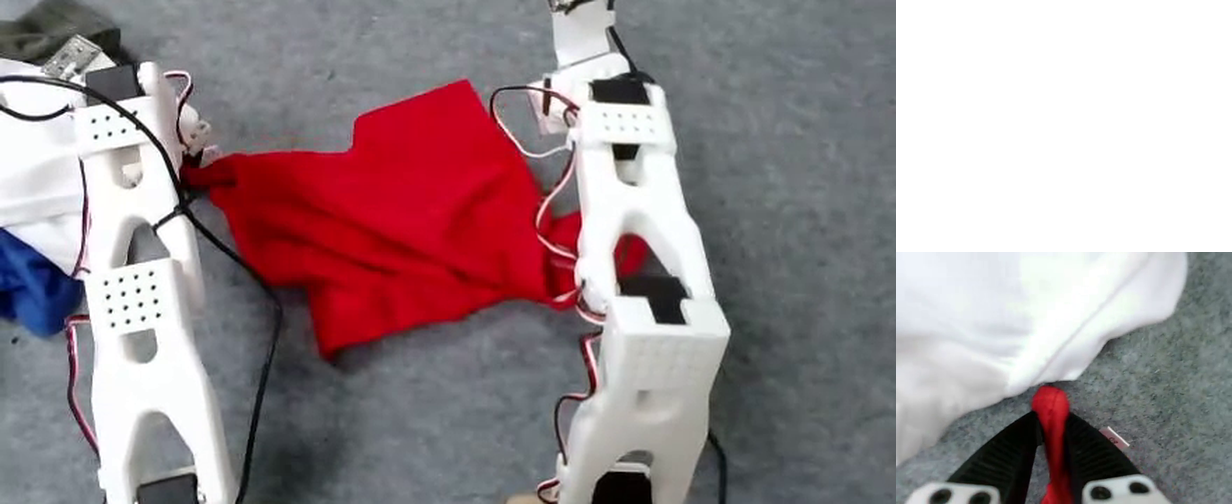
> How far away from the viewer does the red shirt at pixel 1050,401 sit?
about 0.120 m
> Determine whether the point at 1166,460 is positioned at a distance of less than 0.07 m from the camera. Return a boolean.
false
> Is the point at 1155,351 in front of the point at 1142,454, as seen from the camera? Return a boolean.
true
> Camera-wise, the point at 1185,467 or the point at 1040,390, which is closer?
the point at 1040,390
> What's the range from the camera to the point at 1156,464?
about 0.164 m
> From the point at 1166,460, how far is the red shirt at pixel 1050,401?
about 0.100 m
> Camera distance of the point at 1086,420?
about 0.148 m
